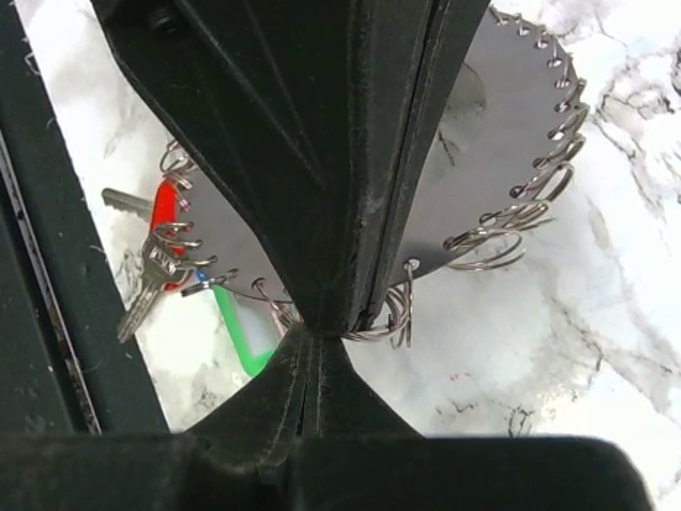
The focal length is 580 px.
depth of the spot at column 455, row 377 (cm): 21
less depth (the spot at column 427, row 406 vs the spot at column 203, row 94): spot at column 203, row 94
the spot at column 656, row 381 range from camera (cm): 20
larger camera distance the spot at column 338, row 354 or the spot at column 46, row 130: spot at column 46, row 130
